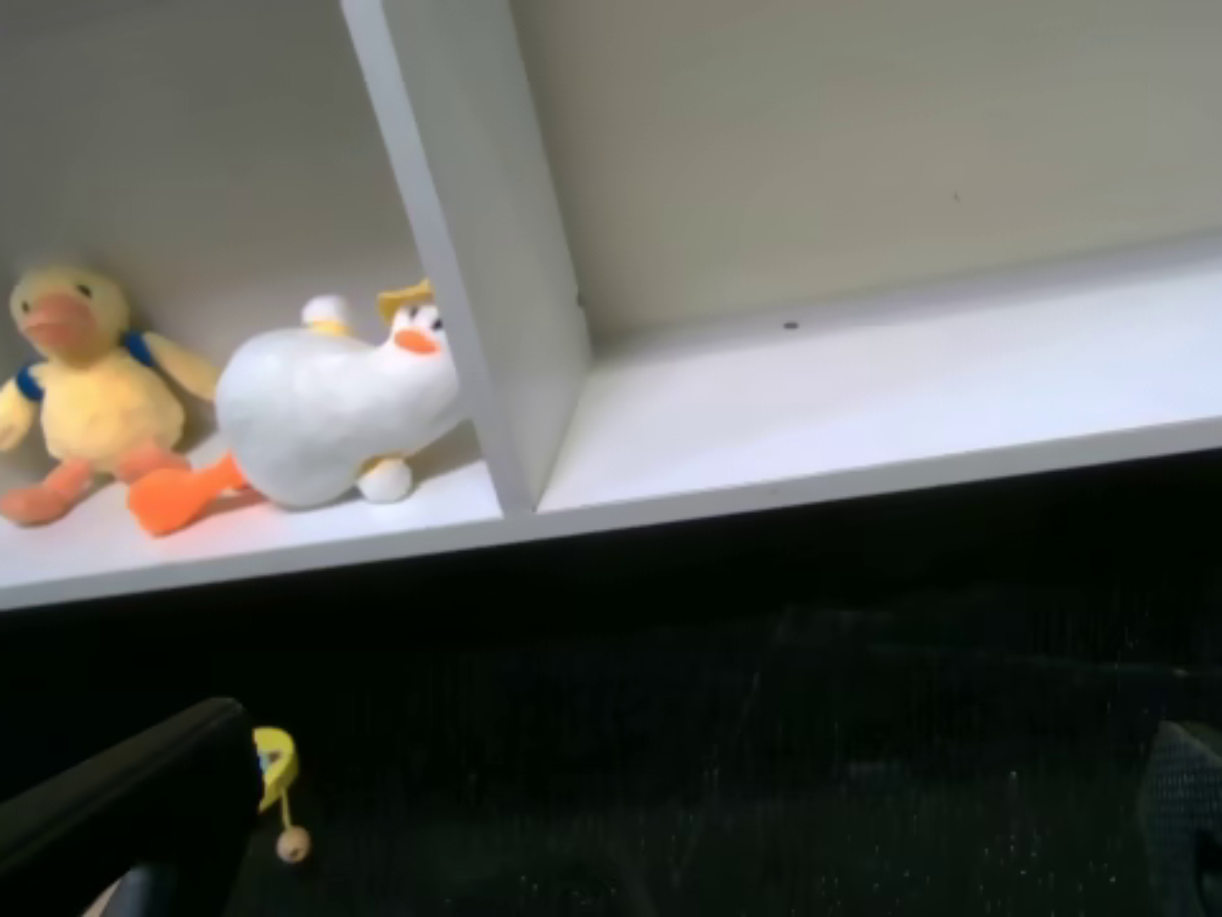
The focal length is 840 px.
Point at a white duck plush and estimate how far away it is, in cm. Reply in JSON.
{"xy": [339, 406], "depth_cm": 34.0}
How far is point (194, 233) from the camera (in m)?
0.452
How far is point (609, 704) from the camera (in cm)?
35.1
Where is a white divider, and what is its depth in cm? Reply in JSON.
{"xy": [436, 47], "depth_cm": 29.2}
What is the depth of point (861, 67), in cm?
42.9
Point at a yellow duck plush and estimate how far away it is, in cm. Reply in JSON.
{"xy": [113, 411], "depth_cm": 43.0}
